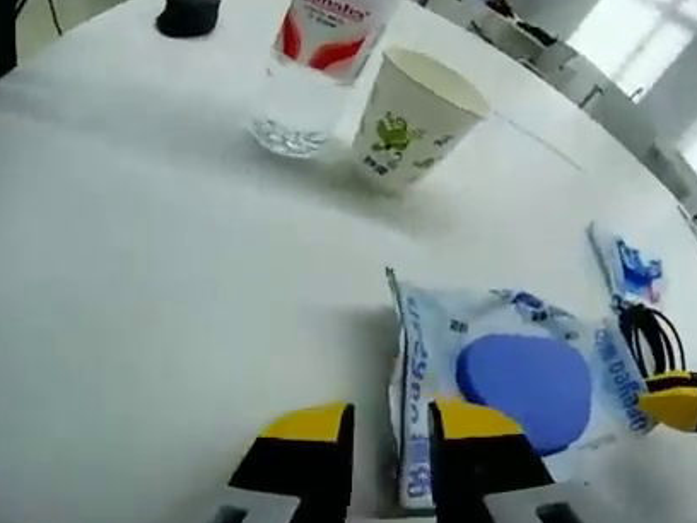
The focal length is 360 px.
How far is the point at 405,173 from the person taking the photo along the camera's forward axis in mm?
222

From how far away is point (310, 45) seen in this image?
0.161 metres

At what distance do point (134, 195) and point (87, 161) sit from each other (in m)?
0.042

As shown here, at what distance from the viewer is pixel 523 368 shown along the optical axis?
17.3 centimetres

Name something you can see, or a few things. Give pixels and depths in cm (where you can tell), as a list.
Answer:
- clear packet (525, 375)
- water bottle (320, 16)
- white round table (89, 281): 13.1 cm
- paper cup (414, 118): 18.9 cm

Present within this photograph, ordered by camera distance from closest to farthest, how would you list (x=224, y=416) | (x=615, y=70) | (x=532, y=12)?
(x=224, y=416), (x=615, y=70), (x=532, y=12)

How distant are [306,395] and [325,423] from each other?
1.97 inches

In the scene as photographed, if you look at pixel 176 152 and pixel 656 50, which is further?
pixel 656 50

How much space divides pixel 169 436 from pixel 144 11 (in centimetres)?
39.5

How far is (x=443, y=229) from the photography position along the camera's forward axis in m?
0.243

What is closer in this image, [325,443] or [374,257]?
[325,443]

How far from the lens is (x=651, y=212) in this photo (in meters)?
0.632

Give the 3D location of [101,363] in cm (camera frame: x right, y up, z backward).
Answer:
(-10.0, -4.1, -11.6)

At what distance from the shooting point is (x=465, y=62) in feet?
1.885

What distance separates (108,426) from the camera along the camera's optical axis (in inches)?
4.11

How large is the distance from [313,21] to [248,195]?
0.326 feet

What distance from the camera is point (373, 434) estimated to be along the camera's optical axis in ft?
0.472

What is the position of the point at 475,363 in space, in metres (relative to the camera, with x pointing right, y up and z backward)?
(0.062, -0.051, -0.167)
